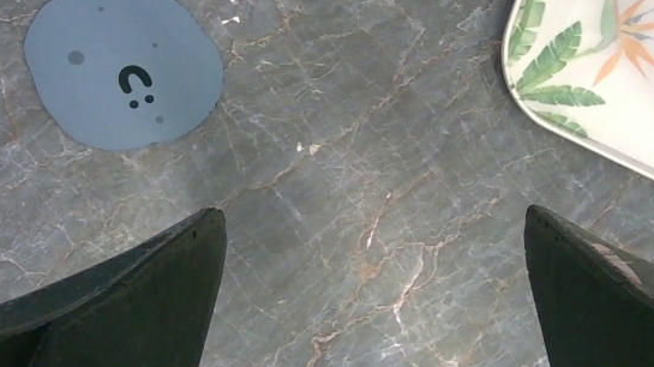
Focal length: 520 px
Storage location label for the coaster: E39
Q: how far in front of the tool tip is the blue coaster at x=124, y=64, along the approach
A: About 4.5 in
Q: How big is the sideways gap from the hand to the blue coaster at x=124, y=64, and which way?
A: 4.8 in to the left
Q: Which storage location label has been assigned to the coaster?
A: The coaster has been assigned the storage location label E39.
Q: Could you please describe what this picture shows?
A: A blue coaster with a simple face and a pale tray with a leaf and flower design lie on a grey marbled surface, with two dark gripper fingers in the foreground.
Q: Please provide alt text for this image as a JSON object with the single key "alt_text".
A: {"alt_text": "Overhead view of a grey marbled surface with a blue face-patterned coaster, part of a botanical-print tray and two dark gripper fingers."}
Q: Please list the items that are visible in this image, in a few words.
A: Blue coaster, leaf-patterned tray, gripper fingers, marbled surface
